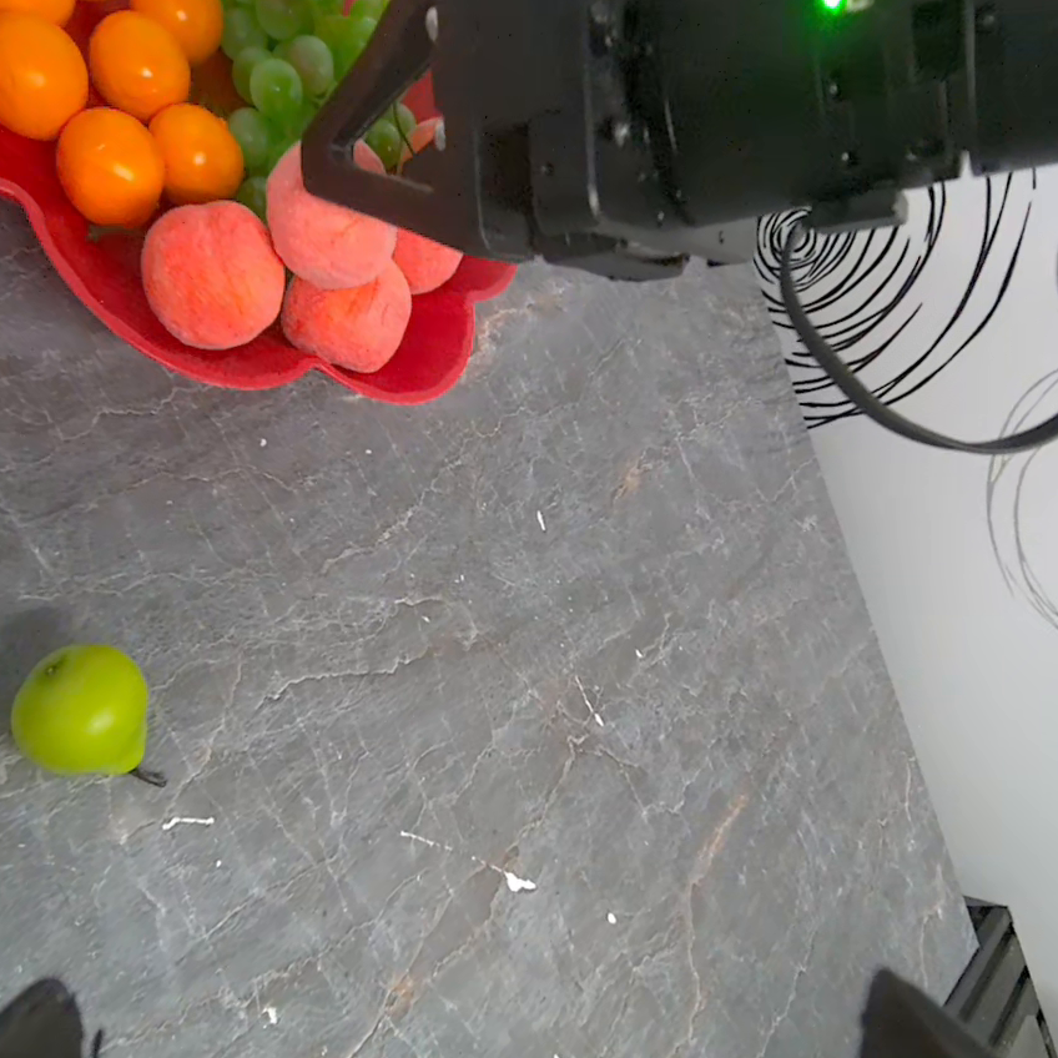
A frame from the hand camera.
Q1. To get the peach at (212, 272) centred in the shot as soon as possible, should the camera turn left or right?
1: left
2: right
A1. 1

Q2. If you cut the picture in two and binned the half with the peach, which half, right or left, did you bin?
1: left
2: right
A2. 1

